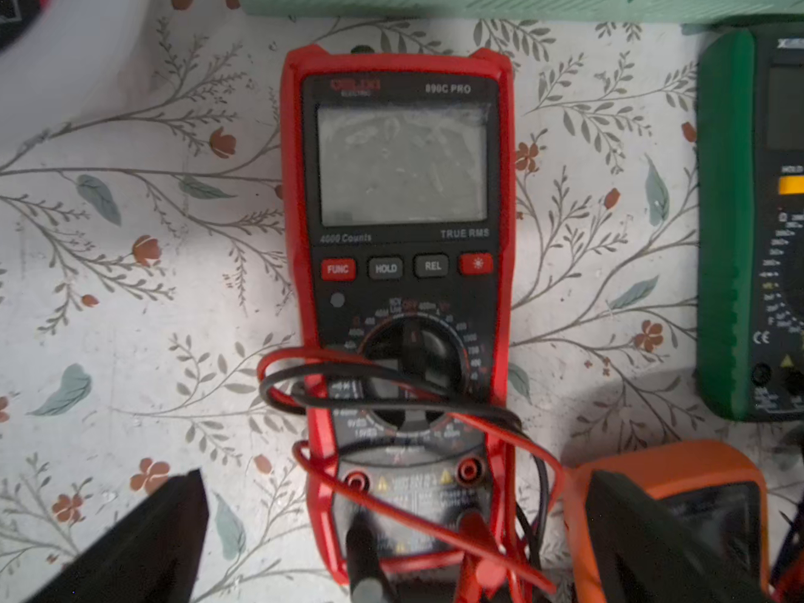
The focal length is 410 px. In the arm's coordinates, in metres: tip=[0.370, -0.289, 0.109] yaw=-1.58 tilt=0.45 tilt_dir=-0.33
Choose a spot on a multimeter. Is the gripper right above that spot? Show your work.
Multimeter: at (798, 85)
Going straight down, the gripper lands at: (370, 417)
Gap right in the picture ≈ 0.189 m
Gap up in the picture ≈ 0.119 m
Picture right, in the arm's axes = (cos(yaw), sin(yaw)) = (cos(-1.58), sin(-1.58)) = (-0.009, -1.000)
Picture up, in the arm's axes = (-sin(yaw), cos(yaw)) = (1.000, -0.009)
Move = gap right * picture right + gap up * picture up = 0.189 * (-0.009, -1.000) + 0.119 * (1.000, -0.009) = (0.117, -0.190) m
Target = tip + move = (0.370, -0.289) + (0.117, -0.190) = (0.487, -0.479) m
Distance to move = sqrt(0.117^2 + (-0.190)^2) = 0.223 m
Lined up (within 0.02 m)? 0.223 >= 0.02, so no
